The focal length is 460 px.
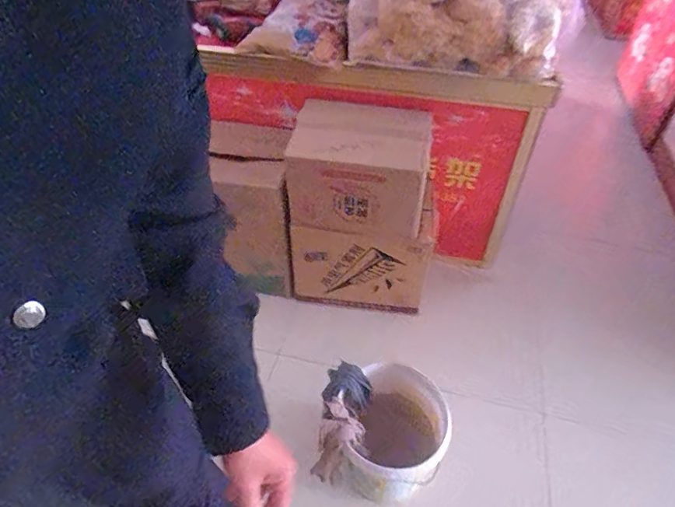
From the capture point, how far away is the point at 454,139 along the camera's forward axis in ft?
4.293

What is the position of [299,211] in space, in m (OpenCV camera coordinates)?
(-0.105, -0.116, 1.282)

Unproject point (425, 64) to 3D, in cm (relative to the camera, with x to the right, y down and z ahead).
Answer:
(21.9, -46.9, 113.5)

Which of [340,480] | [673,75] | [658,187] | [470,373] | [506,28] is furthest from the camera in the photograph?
[658,187]

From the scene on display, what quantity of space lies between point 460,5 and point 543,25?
18.8 centimetres

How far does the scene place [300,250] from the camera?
1.390 m

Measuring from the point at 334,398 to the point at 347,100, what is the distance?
30.35 inches

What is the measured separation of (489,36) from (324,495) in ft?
3.793

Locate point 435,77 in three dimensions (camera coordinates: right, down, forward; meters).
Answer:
(0.249, -0.449, 1.167)

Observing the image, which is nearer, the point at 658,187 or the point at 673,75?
the point at 673,75

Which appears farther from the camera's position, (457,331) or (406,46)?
(457,331)

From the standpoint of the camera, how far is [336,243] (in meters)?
1.328

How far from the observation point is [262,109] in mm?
1339

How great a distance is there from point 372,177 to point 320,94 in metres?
0.315

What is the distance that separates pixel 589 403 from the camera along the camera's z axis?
1.390 metres

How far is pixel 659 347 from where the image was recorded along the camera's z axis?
4.854 feet

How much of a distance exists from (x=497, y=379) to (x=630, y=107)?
158.7cm

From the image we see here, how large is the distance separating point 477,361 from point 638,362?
0.496 metres

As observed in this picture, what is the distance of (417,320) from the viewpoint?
1.698 metres

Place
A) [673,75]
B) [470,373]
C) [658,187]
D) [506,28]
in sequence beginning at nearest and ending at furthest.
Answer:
[506,28], [470,373], [673,75], [658,187]

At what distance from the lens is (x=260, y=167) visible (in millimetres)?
1274

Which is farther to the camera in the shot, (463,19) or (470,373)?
(470,373)

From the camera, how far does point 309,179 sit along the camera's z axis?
1176mm
